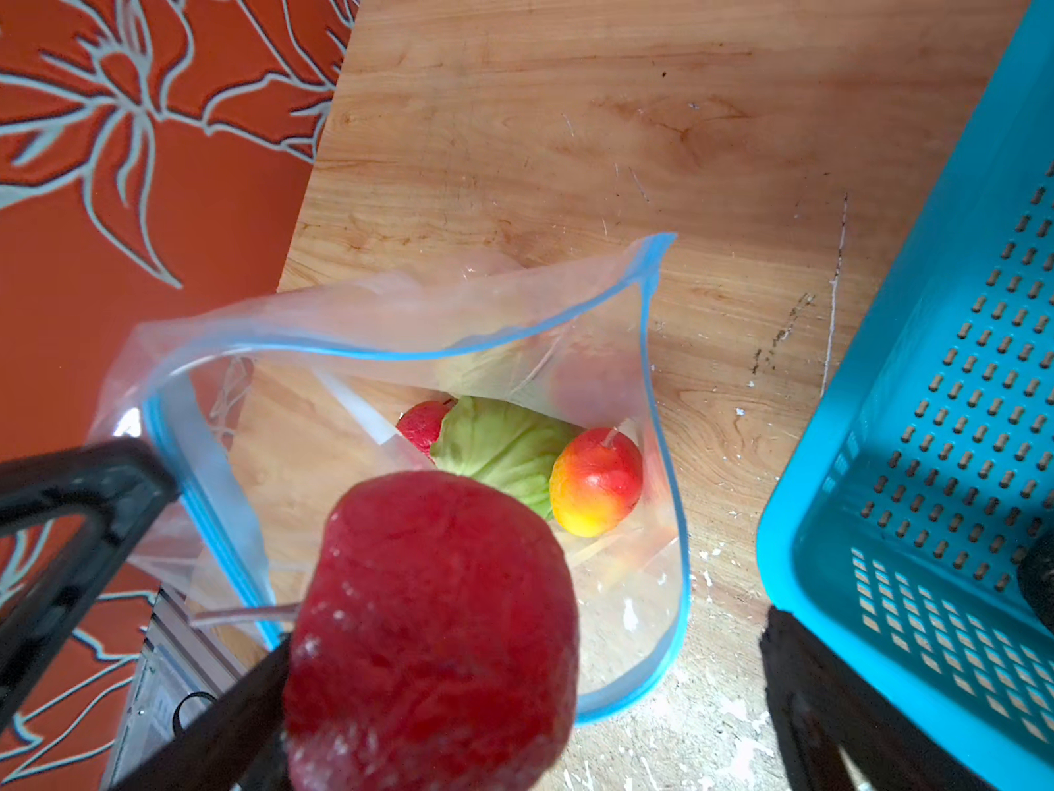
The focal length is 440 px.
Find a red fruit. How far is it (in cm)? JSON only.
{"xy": [430, 690], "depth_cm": 6.6}
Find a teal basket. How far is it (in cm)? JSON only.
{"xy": [1010, 393], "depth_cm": 23.5}
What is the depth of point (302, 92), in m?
0.543
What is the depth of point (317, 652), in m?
0.069
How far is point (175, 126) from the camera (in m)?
0.450
